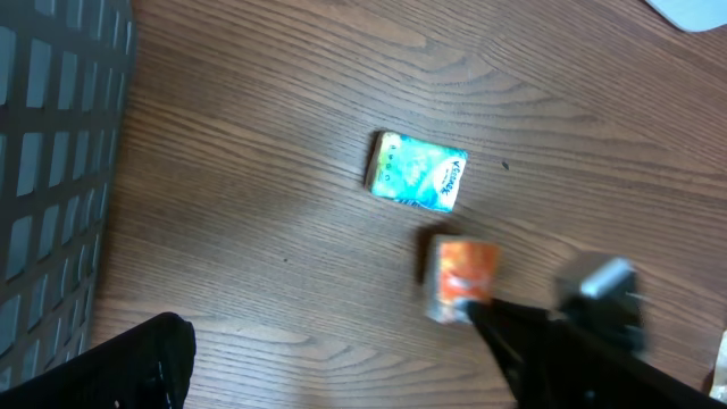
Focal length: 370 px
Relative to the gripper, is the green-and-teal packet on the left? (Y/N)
N
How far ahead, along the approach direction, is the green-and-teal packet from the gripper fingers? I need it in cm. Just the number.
21.0
